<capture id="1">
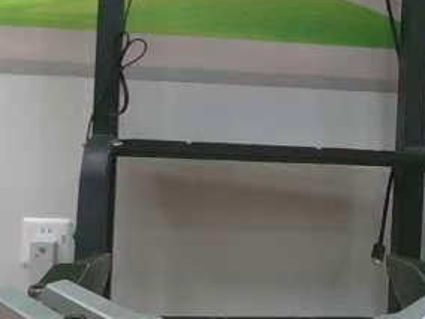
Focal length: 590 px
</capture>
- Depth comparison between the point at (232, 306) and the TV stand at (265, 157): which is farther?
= point at (232, 306)
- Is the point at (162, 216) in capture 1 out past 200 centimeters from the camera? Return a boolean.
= false
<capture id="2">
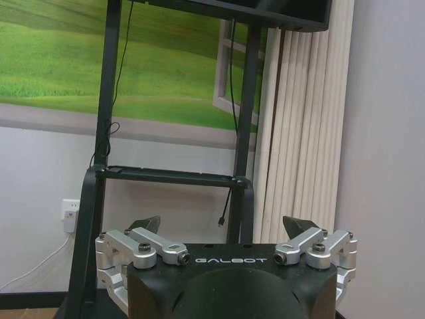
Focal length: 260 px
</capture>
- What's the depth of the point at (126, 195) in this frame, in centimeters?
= 107.0
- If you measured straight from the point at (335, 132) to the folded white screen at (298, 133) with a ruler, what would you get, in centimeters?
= 16.8
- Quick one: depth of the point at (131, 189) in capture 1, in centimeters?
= 109.0
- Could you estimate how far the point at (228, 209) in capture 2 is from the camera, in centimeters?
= 114.3
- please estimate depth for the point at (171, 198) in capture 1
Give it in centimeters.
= 110.0
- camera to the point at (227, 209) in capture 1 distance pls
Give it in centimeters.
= 111.4
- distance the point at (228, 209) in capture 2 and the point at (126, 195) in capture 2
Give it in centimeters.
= 43.8
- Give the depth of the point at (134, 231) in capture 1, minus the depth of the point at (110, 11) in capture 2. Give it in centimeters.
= 20.4
